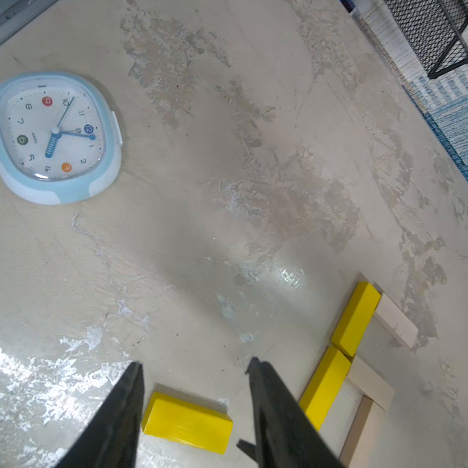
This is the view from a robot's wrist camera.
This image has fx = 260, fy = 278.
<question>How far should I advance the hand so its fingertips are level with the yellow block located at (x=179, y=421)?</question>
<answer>About 0.088 m.</answer>
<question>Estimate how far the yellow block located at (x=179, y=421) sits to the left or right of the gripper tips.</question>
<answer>Left: 0.025 m.</answer>
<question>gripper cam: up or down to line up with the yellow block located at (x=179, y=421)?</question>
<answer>Down.</answer>
